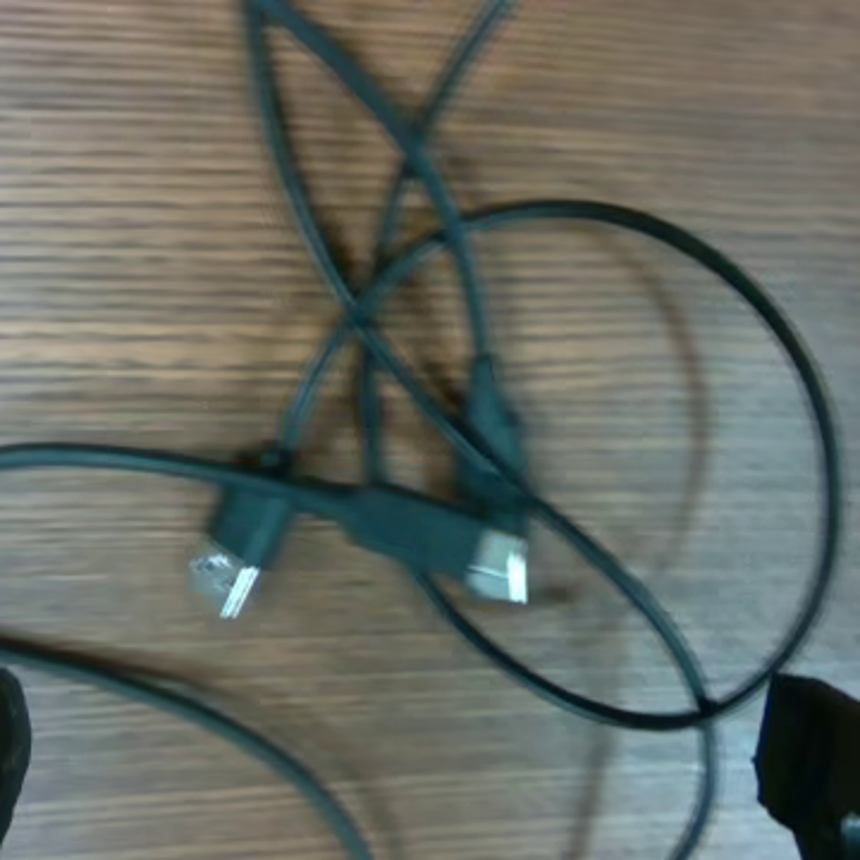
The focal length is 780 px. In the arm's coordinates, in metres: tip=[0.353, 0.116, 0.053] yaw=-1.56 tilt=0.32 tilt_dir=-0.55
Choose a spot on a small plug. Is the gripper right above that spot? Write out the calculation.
Small plug: pixel (252, 517)
Spot straight below the gripper: (350, 550)
Gap right in the picture: about -0.019 m
Gap up in the picture: about 0.009 m
Picture right, in the arm's axes = (cos(yaw), sin(yaw)) = (cos(-1.56), sin(-1.56)) = (0.011, -1.000)
Picture up, in the arm's axes = (-sin(yaw), cos(yaw)) = (1.000, 0.011)
Move = gap right * picture right + gap up * picture up = -0.019 * (0.011, -1.000) + 0.009 * (1.000, 0.011) = (0.009, 0.019) m
New position = tip + move = (0.353, 0.116) + (0.009, 0.019) = (0.362, 0.135) m
Distance to move = sqrt(0.009^2 + 0.019^2) = 0.021 m
Lined up (within 0.02 m)? 0.021 >= 0.02, so no
